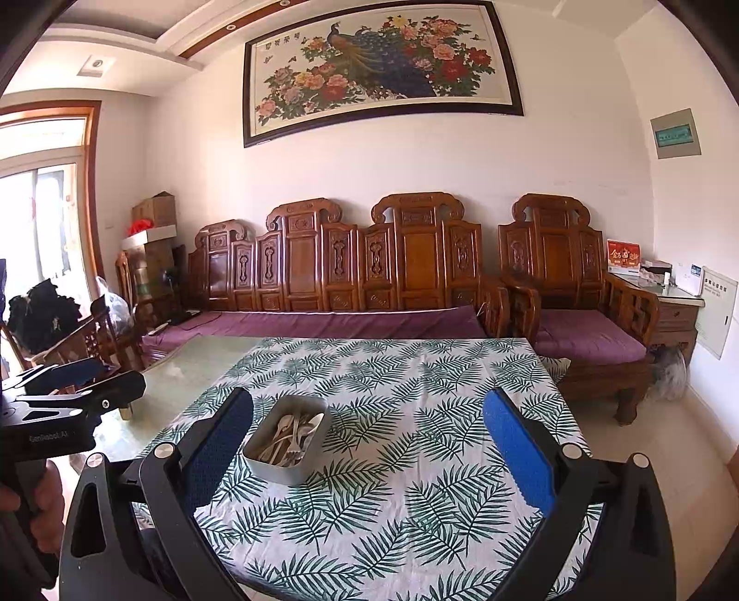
Pixel 561,160 is how far from pixel 200,254?
[A] 1282 cm [B] 439 cm [C] 257 cm [D] 750 cm
Answer: C
Can you tell how far pixel 308,199 is from the camera?
[A] 71 cm [B] 108 cm [C] 164 cm [D] 250 cm
Answer: C
Quick one: depth of pixel 514,300?
[A] 104 cm [B] 157 cm
Answer: A
What's the z-distance of pixel 578,275 from the camera?
[A] 67 cm [B] 129 cm
Answer: B
What is the distance between the camera and pixel 200,254?
[A] 370 cm [B] 189 cm [C] 97 cm [D] 723 cm
Answer: B
Check whether the distance from the camera to pixel 293,77 exceeds 220 cm.
[A] No [B] Yes
Answer: A
Quick one: depth of pixel 561,160?
[A] 61 cm [B] 31 cm [C] 16 cm [D] 121 cm
Answer: D
the depth at pixel 513,178?
[A] 133 cm [B] 206 cm
Answer: A
